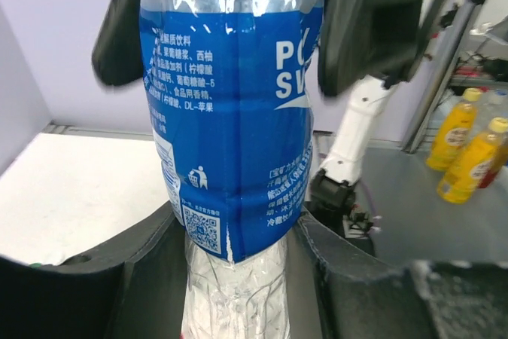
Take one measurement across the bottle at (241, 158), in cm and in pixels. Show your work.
True size ≈ 4.5 cm
Opposite edges: (160, 158), (311, 158)
Size in pixels = 311 - 160 = 151 px
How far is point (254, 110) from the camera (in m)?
0.08
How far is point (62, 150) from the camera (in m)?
0.86
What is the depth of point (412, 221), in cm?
72.2
